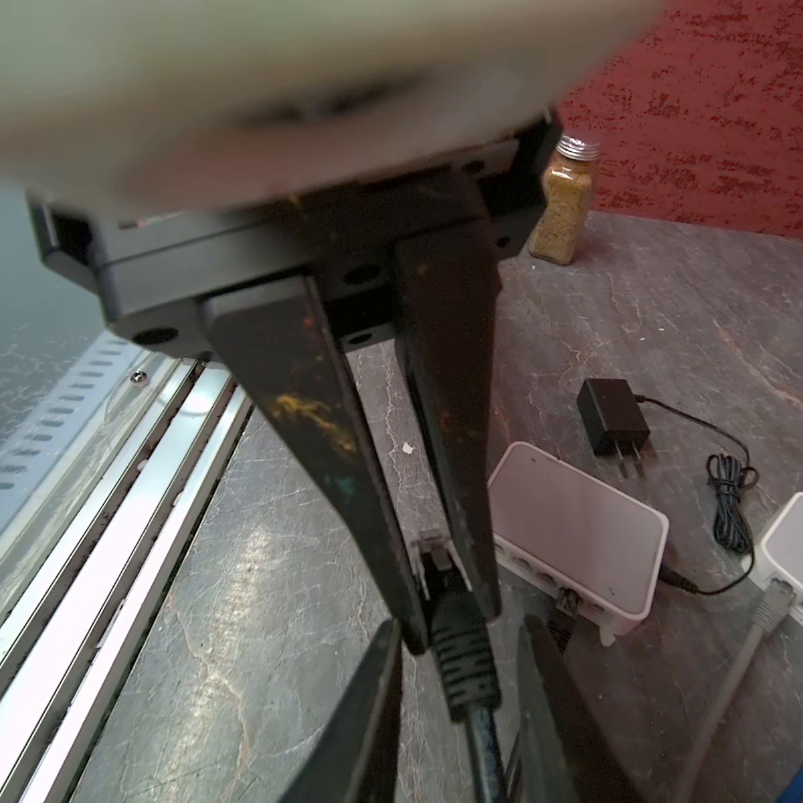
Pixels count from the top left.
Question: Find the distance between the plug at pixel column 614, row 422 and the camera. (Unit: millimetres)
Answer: Estimated at 315 millimetres.

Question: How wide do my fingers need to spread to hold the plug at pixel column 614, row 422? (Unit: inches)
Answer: That'd be about 1.6 inches.

